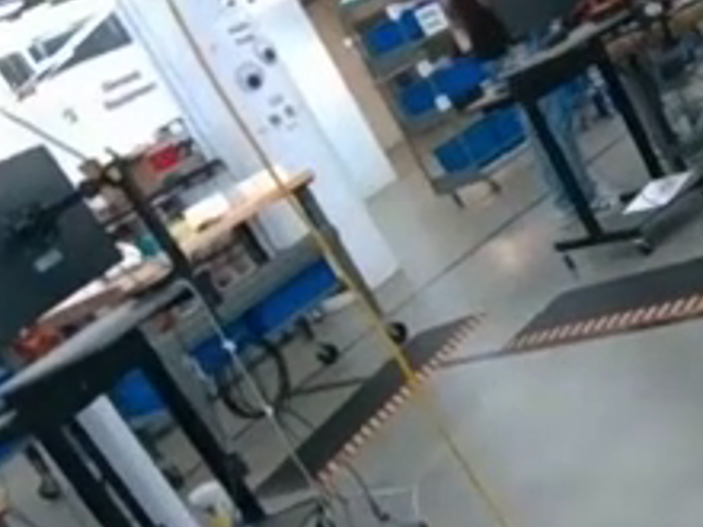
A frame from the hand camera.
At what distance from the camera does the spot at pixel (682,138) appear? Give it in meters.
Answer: 5.04 metres
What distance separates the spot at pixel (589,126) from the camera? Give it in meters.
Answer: 5.84 metres
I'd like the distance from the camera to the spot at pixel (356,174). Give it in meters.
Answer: 6.24 metres
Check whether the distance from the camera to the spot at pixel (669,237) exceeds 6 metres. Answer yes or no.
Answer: no
